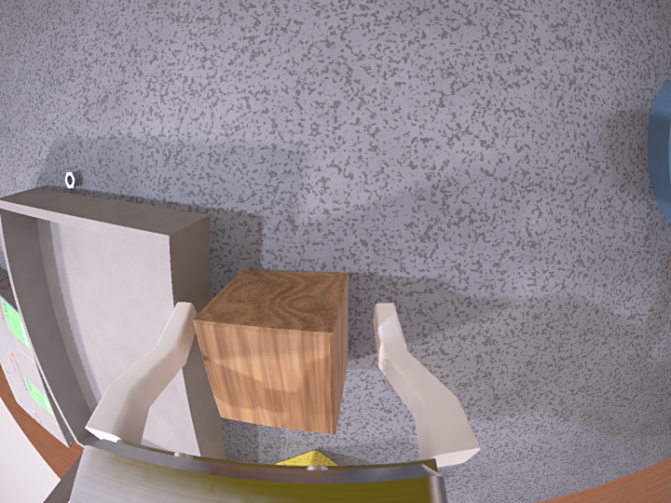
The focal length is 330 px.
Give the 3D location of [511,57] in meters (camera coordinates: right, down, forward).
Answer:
(0.076, -0.084, 0.110)

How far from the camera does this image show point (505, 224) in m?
0.135

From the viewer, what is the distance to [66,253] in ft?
0.567

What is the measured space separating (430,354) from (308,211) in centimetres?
9.7

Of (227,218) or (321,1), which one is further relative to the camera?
(227,218)

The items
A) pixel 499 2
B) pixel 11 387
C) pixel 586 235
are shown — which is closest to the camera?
pixel 499 2

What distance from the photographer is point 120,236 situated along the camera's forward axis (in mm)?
122

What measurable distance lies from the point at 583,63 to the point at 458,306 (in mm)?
136

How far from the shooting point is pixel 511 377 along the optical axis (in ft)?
0.530

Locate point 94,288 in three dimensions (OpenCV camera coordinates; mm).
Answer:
(-162, 25, 178)

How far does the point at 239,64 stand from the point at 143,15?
0.072 m

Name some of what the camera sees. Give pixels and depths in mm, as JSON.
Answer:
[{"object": "nut", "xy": [72, 179], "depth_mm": 156}, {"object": "box", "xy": [26, 368], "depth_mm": 206}, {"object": "tray", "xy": [111, 305], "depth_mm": 179}, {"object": "cube", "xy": [278, 348], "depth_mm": 108}]

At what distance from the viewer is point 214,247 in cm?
15.7

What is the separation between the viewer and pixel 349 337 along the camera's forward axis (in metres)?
0.164

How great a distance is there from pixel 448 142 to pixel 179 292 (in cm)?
13.4

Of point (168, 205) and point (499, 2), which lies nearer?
point (499, 2)

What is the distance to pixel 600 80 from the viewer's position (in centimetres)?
10.4

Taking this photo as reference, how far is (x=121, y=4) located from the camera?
0.118 metres
